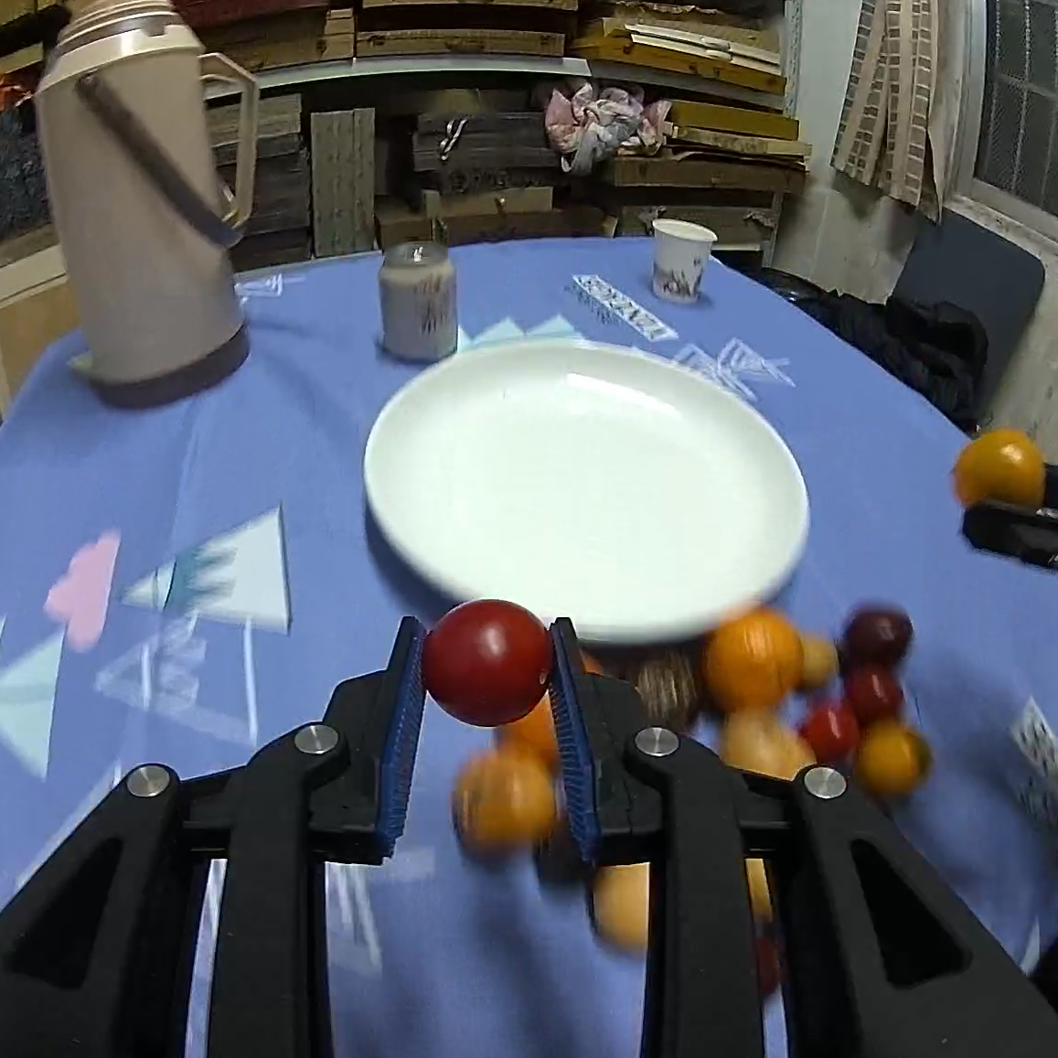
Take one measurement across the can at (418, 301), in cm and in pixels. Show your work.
Real size ~ 6.3 cm
Edges: (379, 304), (456, 300)
Apparent size = sqrt((456 - 379)**2 + (304 - 300)**2) = 77 px
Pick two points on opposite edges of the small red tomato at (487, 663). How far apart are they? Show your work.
Real size ~ 2.7 cm
Edges: (485, 726), (490, 599)
Apparent size = sqrt((490 - 485)**2 + (726 - 599)**2) = 127 px
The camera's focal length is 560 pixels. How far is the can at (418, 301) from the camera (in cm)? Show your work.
Depth = focal length * real size / apparent size = 560 * 6.3 / 77 = 45.8 cm
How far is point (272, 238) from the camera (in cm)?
126.3
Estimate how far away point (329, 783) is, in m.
0.070
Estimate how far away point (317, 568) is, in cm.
29.0
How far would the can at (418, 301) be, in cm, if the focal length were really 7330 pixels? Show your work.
Depth = focal length * real size / apparent size = 7330 * 6.3 / 77 = 599.7 cm
